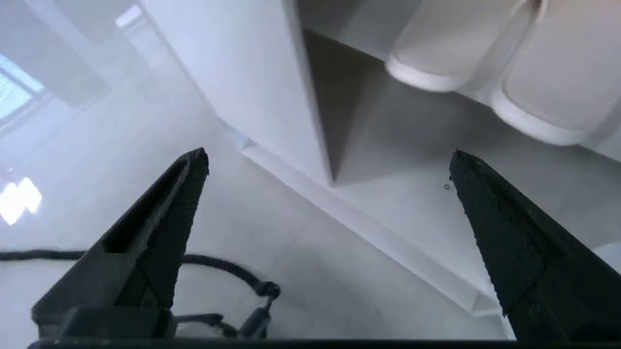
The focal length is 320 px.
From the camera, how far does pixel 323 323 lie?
472mm

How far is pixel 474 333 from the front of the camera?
0.44m

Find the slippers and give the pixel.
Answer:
(444, 48)

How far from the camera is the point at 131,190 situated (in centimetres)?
64.8

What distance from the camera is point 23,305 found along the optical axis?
59.7cm
